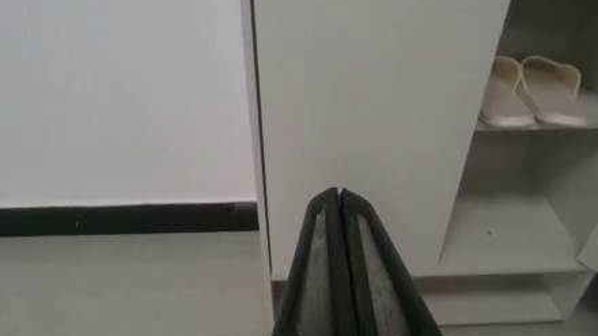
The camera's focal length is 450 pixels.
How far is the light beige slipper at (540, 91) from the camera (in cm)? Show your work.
Physical size ≈ 9.0 cm
Opposite edges: (518, 91), (578, 91)
Apparent size = 578 − 518 = 60 px
Distance = focal length × physical size ÷ apparent size = 450 × 9.0 ÷ 60 = 67.5 cm
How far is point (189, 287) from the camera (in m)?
0.87
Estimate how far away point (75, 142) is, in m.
0.84
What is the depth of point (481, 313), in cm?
81.9
